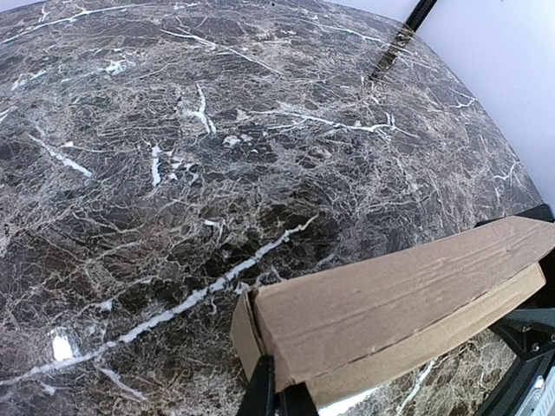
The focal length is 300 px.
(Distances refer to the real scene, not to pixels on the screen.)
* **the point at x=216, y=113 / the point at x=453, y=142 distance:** 353 mm
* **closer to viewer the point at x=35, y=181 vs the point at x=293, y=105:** the point at x=35, y=181
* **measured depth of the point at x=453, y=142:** 387 mm
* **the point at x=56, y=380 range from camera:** 131 mm
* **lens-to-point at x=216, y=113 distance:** 268 mm
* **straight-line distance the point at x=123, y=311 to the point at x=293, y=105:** 254 mm
